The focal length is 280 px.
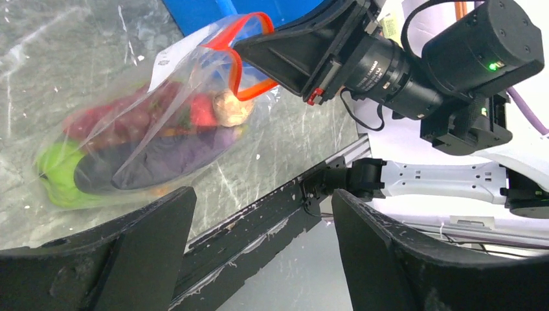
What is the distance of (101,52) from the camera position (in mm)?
323

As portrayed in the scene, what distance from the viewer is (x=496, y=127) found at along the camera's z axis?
0.29 m

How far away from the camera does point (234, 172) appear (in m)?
0.47

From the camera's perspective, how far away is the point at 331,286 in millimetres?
677

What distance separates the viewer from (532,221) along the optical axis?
0.68 meters

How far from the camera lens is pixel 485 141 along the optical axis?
0.956ft

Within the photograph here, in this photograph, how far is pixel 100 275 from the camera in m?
0.07

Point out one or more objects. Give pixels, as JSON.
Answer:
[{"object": "beige bulb", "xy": [232, 109]}, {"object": "green ball", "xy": [55, 177]}, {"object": "purple eggplant", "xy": [165, 159]}]

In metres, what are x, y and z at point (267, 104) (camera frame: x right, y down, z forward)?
(-0.012, -0.101, 0.537)

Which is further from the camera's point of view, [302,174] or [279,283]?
[302,174]

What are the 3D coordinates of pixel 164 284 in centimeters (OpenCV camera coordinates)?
(-4.2, 4.9, 10.7)

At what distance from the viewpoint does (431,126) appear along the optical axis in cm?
29.8

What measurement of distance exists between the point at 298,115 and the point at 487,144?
1.210 ft

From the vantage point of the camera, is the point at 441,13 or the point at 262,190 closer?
the point at 262,190

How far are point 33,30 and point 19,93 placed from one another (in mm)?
66

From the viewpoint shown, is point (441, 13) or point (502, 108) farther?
point (441, 13)

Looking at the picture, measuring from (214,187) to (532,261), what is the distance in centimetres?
41.9

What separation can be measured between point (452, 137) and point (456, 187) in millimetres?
240
